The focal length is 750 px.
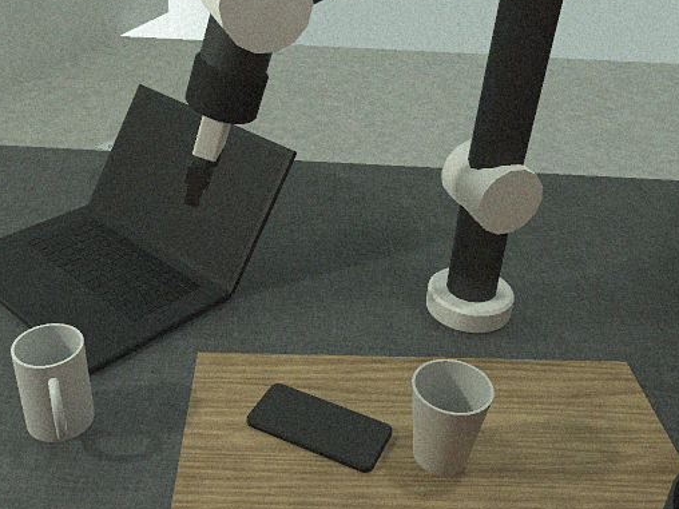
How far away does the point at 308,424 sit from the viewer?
82.1cm

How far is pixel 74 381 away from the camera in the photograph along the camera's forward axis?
2.504 feet

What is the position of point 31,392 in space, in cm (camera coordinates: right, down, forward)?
(-31.1, 13.9, 75.2)

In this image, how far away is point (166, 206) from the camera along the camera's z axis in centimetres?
110.1

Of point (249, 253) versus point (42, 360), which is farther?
point (249, 253)

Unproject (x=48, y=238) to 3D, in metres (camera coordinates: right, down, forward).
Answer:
(-0.429, -0.024, 1.097)

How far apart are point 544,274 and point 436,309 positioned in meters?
0.22

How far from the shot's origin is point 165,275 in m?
1.03

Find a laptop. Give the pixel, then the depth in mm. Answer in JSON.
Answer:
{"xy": [139, 237], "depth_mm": 1117}

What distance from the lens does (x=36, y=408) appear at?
76.3 centimetres

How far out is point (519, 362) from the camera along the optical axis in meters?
0.94

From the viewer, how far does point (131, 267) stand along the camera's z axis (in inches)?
41.19

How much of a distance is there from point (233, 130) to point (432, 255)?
352mm

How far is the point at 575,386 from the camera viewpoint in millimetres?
914

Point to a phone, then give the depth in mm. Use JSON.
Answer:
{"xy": [321, 426], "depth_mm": 819}

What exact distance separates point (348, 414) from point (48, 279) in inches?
18.23

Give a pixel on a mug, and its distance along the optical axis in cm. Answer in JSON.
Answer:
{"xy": [54, 381], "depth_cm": 73.7}

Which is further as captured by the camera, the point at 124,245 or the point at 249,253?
the point at 124,245

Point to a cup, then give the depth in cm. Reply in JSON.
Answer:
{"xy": [441, 429], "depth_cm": 74.0}

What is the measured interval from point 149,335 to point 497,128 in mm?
486

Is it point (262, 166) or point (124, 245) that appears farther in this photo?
point (124, 245)
